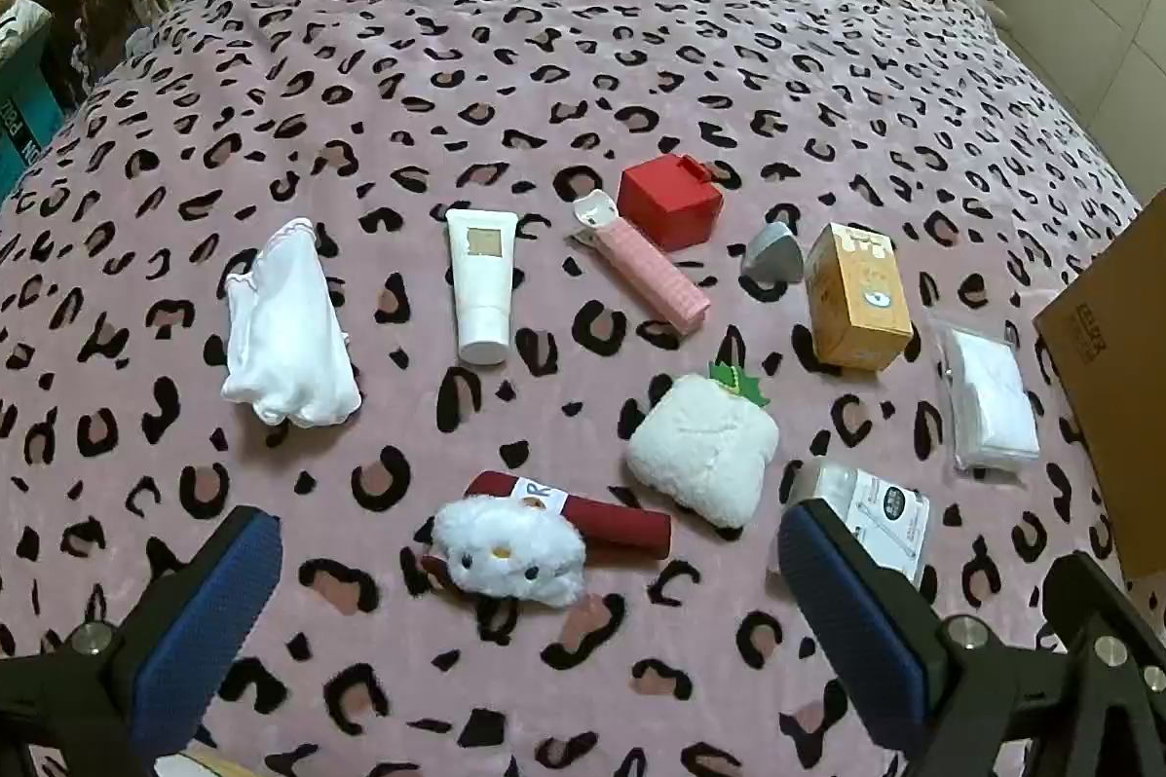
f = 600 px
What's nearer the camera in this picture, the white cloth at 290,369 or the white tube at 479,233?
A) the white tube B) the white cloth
B) the white cloth
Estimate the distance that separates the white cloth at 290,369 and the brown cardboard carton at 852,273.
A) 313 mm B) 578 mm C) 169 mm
A) 313 mm
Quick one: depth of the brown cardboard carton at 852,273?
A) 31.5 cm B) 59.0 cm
A) 31.5 cm
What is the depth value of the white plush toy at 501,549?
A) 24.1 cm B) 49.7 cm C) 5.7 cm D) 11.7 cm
A) 24.1 cm
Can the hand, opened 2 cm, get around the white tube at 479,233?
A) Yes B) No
B) No
